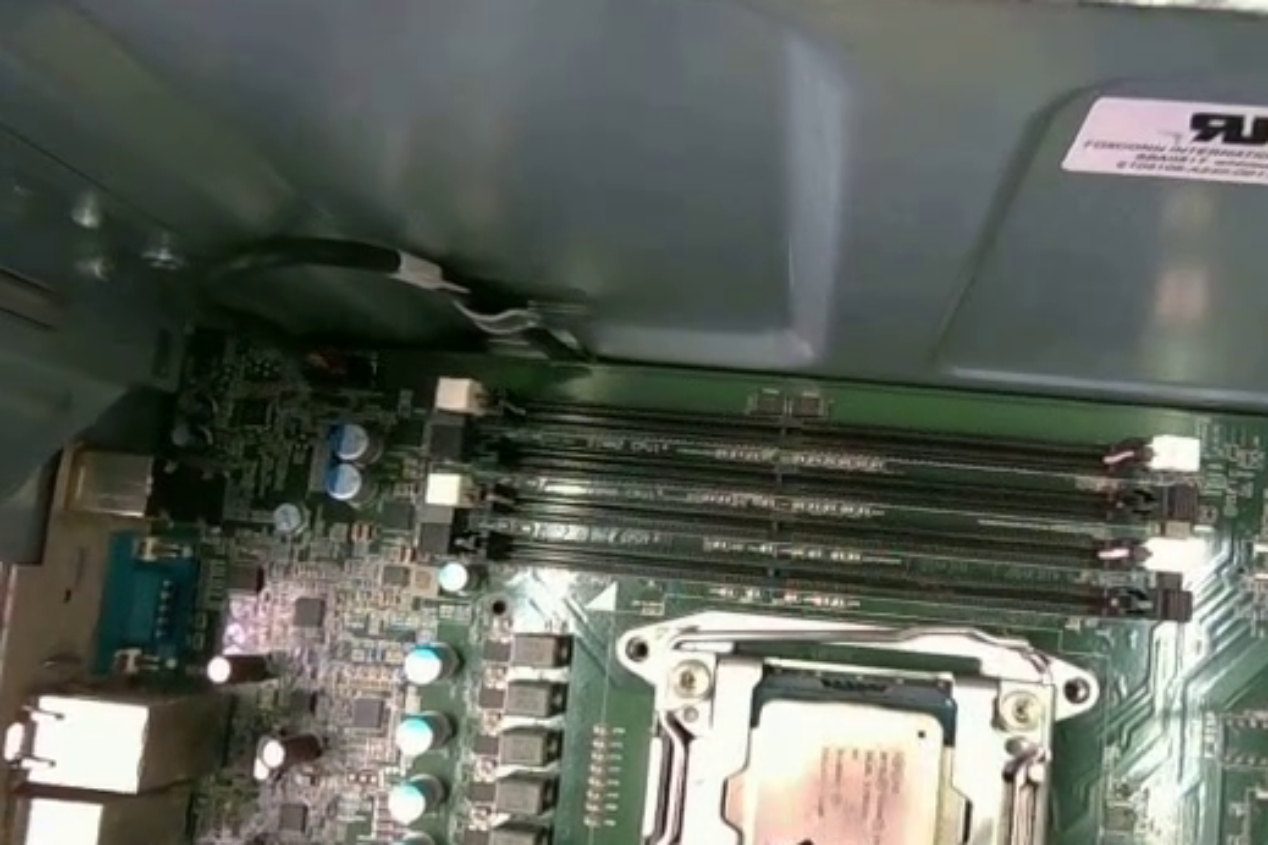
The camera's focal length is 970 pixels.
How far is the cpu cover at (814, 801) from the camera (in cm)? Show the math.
Actual span ≈ 8.3 cm
Edges: (648, 788), (1045, 819)
Apparent span = √((1045 - 648)² + (819 - 788)²) = 398 px
Distance = focal length · actual span / apparent span = 970 · 8.3 / 398 = 20.2 cm
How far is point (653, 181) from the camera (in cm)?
13.3
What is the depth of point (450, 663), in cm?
21.0
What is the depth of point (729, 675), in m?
0.203
